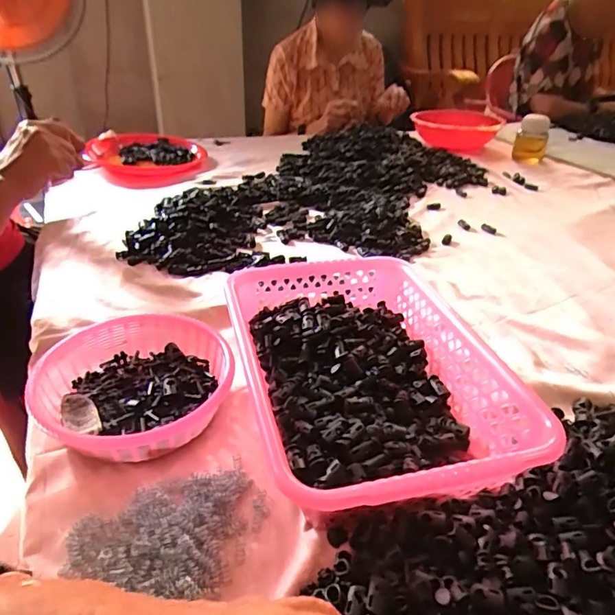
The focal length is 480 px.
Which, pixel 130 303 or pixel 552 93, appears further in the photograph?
pixel 552 93

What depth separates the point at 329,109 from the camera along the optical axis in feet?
4.227

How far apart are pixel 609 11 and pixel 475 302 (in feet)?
4.997

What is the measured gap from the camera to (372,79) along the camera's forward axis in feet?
4.923

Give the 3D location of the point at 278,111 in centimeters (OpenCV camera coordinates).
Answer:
(-9.0, -60.6, 148.9)

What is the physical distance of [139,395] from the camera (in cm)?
44.6

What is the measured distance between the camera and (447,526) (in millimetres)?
336

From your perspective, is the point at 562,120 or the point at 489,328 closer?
the point at 489,328

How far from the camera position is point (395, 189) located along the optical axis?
957 millimetres

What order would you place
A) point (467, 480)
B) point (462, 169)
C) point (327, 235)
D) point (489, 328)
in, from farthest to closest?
point (462, 169), point (327, 235), point (489, 328), point (467, 480)

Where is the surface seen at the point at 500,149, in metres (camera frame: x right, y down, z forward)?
(0.541, -0.444, 1.353)

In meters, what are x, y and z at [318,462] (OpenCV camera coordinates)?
(0.008, 0.115, 0.356)

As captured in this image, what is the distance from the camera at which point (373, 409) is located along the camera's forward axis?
1.393 feet

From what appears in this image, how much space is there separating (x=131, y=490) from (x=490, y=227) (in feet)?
2.321

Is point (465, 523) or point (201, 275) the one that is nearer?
point (465, 523)

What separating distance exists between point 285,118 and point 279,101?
0.078m

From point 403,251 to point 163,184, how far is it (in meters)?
0.523

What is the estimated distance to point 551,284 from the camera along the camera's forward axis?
67.5 centimetres

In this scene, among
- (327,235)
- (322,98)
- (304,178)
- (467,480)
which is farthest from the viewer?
(322,98)

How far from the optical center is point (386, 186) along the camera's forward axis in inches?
37.92

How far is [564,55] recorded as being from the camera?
5.264 feet

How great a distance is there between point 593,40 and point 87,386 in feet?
6.288

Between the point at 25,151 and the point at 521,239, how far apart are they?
0.751 metres
